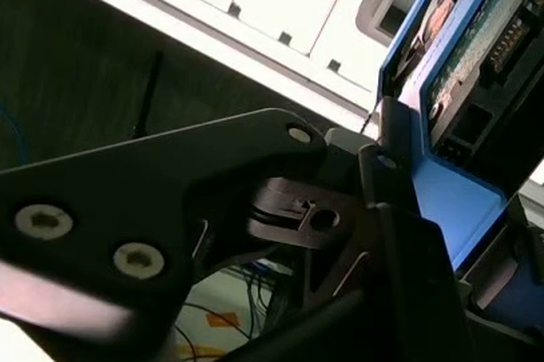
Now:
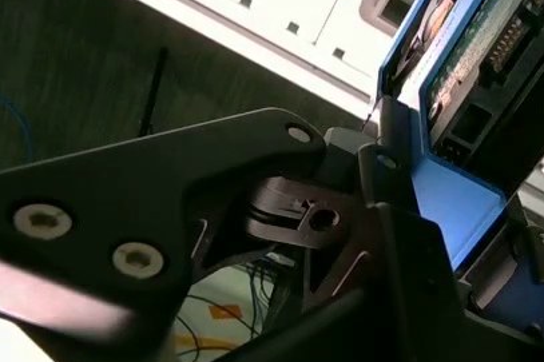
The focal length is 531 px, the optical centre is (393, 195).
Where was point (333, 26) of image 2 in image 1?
[328, 36]
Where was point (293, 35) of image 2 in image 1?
[285, 46]
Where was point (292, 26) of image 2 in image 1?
[284, 36]
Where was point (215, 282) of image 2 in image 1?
[212, 290]
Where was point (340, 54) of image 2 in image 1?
[335, 66]
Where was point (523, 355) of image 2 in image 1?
on the gripper
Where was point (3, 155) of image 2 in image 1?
out of view
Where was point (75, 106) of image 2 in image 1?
[69, 111]
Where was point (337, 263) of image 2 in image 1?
on the gripper
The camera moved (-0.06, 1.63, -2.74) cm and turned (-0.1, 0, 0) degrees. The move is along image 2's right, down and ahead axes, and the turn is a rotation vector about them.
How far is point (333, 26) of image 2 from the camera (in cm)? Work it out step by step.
In image 1: (328, 36)
Lens distortion: small
With the camera's turn undone = (328, 36) rotated by (0.1, 0, 0) degrees = (328, 35)
Parallax in y = 35 - 26 = 9 px, too small to triangulate
Depth ≈ 41.2 cm
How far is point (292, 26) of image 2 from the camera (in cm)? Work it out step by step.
In image 1: (284, 36)
Lens distortion: small
With the camera's turn undone = (284, 36) rotated by (0.1, 0, 0) degrees = (284, 35)
Parallax in y = 35 - 26 = 9 px, too small to triangulate
Depth ≈ 41.6 cm
